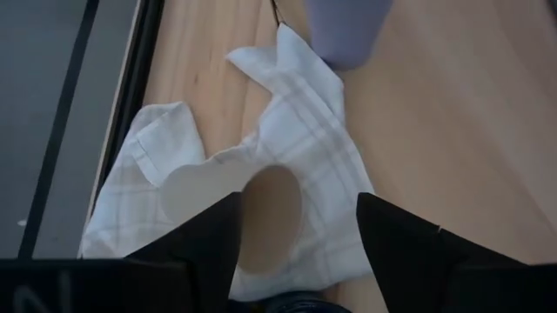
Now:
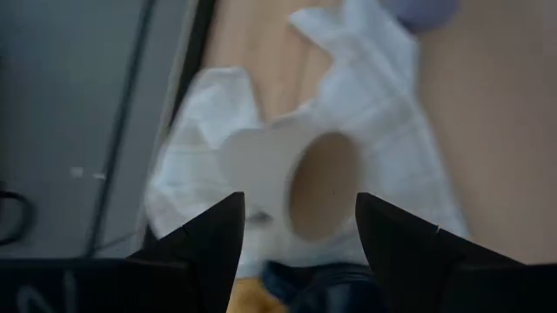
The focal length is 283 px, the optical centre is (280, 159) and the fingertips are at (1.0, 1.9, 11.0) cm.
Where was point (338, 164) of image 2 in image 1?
[281, 196]
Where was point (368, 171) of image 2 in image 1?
[309, 201]
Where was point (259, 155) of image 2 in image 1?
[202, 192]
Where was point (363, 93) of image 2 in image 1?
[299, 126]
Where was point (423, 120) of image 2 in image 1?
[355, 148]
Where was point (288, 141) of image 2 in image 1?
[233, 174]
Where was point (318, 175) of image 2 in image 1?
[261, 208]
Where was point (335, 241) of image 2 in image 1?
[283, 271]
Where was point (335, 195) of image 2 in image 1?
[279, 226]
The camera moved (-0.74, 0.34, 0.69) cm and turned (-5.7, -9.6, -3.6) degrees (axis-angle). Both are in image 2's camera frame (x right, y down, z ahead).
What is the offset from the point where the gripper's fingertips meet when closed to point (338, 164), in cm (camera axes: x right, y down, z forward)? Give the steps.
Match in image 1: (281, 196)
Lens distortion: small
Corrected for the turn = (281, 196) rotated by (5.7, 9.6, 3.6) degrees = (327, 169)
Shift in x = 327 − 338 = -11 px
Pixels from centre = 327 − 280 = 47 px
Depth = (focal length × move right − pixels from centre × move ahead) / shift = (283 × (-0.74) − 47 × 0.69) / (-11) = (-209.42 − 32.43) / (-11) = -241.85 / (-11) = 22.0 cm
Right of the camera = (x − centre x) × depth / focal length = (338 − 280) × 22.0 / 283 = 4.5 cm
Down from the camera = (y − centre y) × depth / focal length = (164 − 159) × 22.0 / 283 = 0.4 cm
Offset = (right, down, depth) − fingertips = (4.5, 0.4, 22.0) − (1.0, 1.9, 11.0) = (3.5, -1.5, 11.0) cm
If I closed now, would that point be between the fingertips? no
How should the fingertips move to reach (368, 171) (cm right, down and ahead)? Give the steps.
Match in image 1: (309, 201)
Lens distortion: small
Corrected for the turn = (309, 201) rotated by (5.7, 9.6, 3.6) degrees = (356, 177)
Shift in x = 356 − 368 = -12 px
Pixels from centre = 356 − 280 = 76 px
Depth = (focal length × move right − pixels from centre × move ahead) / shift = (283 × (-0.74) − 76 × 0.69) / (-12) = (-209.42 − 52.44) / (-12) = -261.86 / (-12) = 21.8 cm
Right of the camera = (x − centre x) × depth / focal length = (368 − 280) × 21.8 / 283 = 6.8 cm
Down from the camera = (y − centre y) × depth / focal length = (171 − 159) × 21.8 / 283 = 0.9 cm
Offset = (right, down, depth) − fingertips = (6.8, 0.9, 21.8) − (1.0, 1.9, 11.0) = (5.8, -1.0, 10.8) cm
If I closed now, would that point be between the fingertips? no
